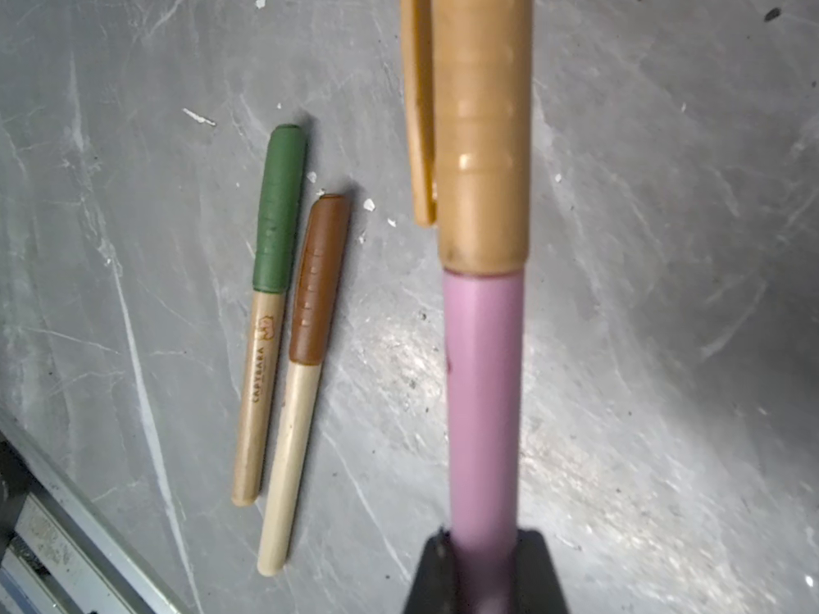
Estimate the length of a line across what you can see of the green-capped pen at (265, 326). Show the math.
Actual size ≈ 13.7 cm
Edges: (245, 505), (288, 125)
Apparent size = √((288 − 245)² + (505 − 125)²) = 382 px
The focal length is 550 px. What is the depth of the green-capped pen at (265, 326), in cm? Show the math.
Depth = focal length × actual size ÷ apparent size = 550 × 13.7 ÷ 382 = 19.7 cm
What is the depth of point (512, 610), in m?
0.084
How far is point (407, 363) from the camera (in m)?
0.197
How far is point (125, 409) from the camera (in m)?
0.246
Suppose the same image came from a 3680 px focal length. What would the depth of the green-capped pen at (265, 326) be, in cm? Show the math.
Depth = focal length × actual size ÷ apparent size = 3680 × 13.7 ÷ 382 = 132.0 cm
